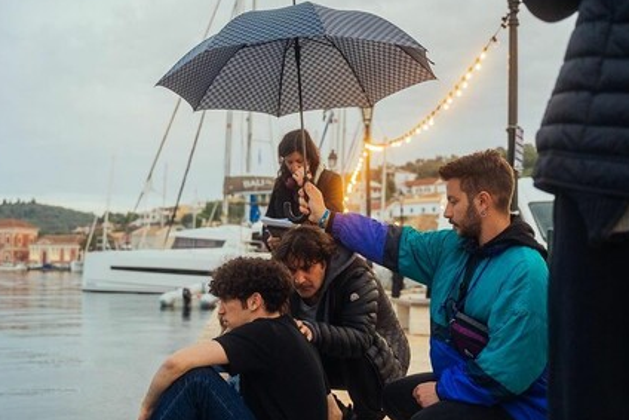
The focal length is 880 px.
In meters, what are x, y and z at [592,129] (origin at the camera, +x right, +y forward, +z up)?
(0.48, 1.52, 0.14)

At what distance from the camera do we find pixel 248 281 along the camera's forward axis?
3.51 meters

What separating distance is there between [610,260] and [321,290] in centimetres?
282

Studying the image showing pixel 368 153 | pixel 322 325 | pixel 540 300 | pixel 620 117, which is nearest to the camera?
pixel 620 117

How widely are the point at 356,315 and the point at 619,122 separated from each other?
112 inches

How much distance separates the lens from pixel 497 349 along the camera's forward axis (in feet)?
10.3

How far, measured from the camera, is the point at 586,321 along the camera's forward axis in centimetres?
153

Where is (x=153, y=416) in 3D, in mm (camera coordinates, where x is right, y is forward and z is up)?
(-622, 3358, -797)

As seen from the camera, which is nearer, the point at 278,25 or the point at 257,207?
the point at 278,25

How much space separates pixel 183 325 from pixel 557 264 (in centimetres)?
2153

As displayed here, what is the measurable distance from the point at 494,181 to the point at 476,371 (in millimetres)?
709

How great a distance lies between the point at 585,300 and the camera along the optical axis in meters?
1.54

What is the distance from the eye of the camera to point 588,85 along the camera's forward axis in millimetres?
1541

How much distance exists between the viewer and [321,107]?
5.89m

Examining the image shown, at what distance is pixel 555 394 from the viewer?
1.61 meters

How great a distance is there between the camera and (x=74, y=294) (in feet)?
155

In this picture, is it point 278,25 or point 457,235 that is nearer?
point 457,235

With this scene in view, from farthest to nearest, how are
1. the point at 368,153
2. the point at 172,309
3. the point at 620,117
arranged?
the point at 172,309, the point at 368,153, the point at 620,117

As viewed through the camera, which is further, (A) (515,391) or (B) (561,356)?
(A) (515,391)

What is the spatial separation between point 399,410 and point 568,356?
2275mm

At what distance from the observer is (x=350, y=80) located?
5.90 m

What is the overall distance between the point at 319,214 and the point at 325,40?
200 cm

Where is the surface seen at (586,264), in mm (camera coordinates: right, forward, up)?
(473, 1542, -96)
